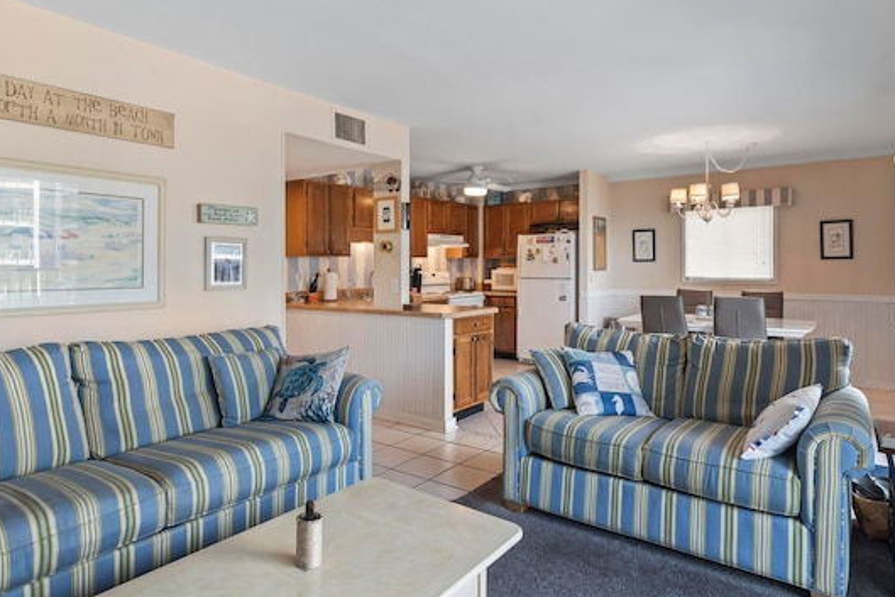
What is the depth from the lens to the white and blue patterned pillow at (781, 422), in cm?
229.5
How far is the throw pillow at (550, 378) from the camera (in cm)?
312.5
